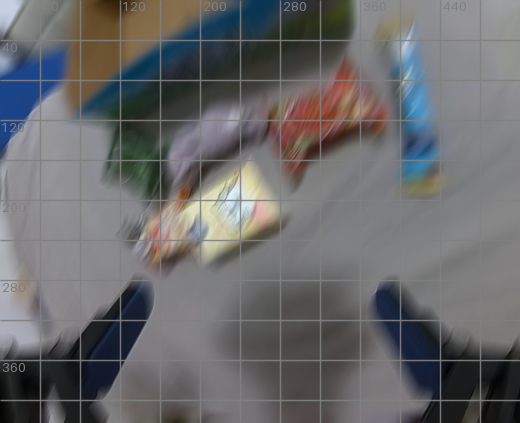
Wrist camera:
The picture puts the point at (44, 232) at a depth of 503 mm.
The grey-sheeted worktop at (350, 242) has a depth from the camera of 280 mm.
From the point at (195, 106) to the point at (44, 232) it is 522 mm.
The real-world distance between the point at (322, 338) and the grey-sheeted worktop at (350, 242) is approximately 127 mm.
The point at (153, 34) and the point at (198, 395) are 621 mm apart.
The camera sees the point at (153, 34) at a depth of 342 mm.
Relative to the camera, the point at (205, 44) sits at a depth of 229 mm.
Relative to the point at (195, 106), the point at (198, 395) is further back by 57 mm.
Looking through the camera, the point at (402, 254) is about 261 mm away.
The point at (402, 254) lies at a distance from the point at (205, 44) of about 305 mm.
